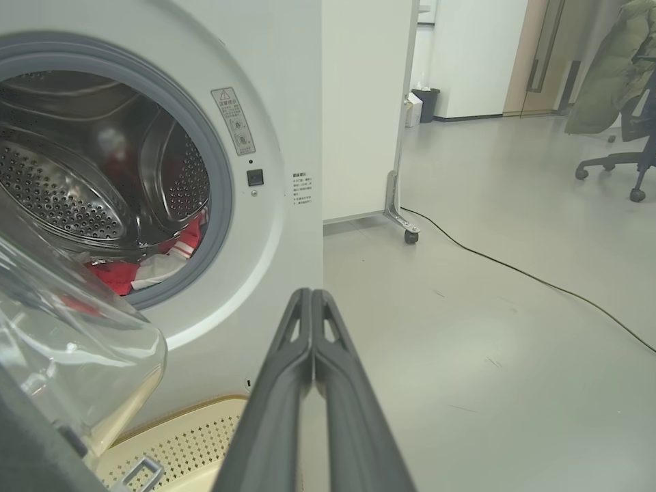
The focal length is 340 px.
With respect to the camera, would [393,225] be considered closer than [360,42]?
No

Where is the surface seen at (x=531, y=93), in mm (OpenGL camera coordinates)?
(1933, 1442, -3297)

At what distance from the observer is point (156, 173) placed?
640 millimetres

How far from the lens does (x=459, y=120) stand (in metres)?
3.173

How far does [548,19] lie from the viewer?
2.975 metres

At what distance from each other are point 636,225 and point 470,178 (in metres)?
0.757

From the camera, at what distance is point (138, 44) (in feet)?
1.002

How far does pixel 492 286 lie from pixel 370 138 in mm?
617

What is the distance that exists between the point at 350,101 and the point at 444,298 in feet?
2.164

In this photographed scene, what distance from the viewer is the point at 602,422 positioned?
0.675 meters

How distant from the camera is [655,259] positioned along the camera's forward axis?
1244mm

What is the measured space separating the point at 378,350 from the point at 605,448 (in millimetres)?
463

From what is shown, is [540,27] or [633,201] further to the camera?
[540,27]

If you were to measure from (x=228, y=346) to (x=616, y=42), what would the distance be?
2446mm

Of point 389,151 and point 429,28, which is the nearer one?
point 389,151

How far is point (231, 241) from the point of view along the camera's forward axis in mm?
456

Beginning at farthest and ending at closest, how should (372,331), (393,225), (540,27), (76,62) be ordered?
(540,27)
(393,225)
(372,331)
(76,62)

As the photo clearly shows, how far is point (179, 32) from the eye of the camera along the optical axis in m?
0.314

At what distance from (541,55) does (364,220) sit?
2.921 m

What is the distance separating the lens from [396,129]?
1.154m

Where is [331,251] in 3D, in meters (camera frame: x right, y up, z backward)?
(0.012, -0.021, -1.197)

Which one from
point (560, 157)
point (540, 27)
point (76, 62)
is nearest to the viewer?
point (76, 62)

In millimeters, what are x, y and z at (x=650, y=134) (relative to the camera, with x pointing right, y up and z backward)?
(1755, 608, -1869)
